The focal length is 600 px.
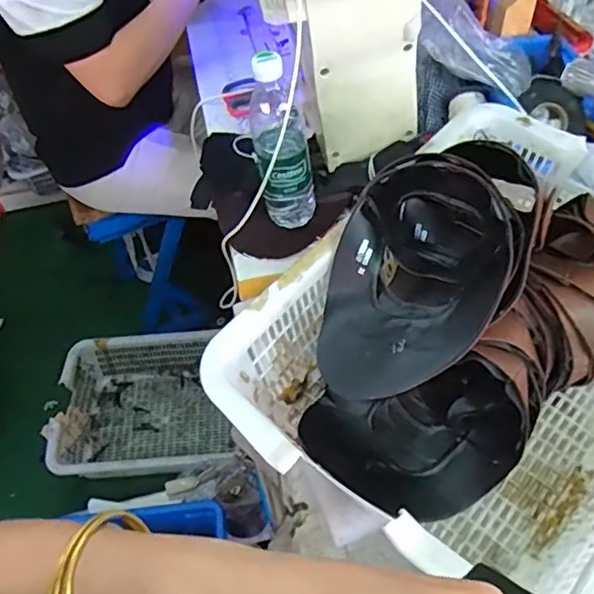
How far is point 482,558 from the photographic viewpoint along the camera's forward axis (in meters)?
0.516

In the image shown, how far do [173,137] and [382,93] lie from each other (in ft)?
1.649

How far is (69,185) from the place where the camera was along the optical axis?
113.5 centimetres

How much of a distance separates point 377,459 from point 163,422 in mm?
970

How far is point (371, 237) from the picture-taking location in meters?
0.559

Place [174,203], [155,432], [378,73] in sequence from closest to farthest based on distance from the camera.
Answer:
[378,73] → [174,203] → [155,432]

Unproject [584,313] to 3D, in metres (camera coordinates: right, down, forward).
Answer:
(0.263, 0.015, 0.548)

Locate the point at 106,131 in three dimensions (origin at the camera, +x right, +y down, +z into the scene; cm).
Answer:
(-33.1, -28.7, 103.7)

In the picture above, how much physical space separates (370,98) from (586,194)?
29.3cm

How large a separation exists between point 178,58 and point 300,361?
90.3cm

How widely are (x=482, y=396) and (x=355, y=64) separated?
423 mm

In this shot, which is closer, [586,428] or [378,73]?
[586,428]

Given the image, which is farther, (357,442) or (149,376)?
(149,376)

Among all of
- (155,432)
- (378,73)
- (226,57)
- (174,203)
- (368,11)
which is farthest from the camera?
(155,432)

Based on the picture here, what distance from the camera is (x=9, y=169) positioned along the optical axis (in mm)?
1706

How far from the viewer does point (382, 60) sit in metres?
0.733

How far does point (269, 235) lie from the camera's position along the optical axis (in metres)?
0.807

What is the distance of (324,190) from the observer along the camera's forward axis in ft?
2.704

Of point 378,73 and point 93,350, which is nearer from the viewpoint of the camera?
point 378,73

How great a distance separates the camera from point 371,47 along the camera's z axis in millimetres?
715

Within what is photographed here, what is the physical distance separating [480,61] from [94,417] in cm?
114.1

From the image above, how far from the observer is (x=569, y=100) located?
79.4 centimetres

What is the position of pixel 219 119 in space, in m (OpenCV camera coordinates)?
(-0.127, -0.291, 0.984)
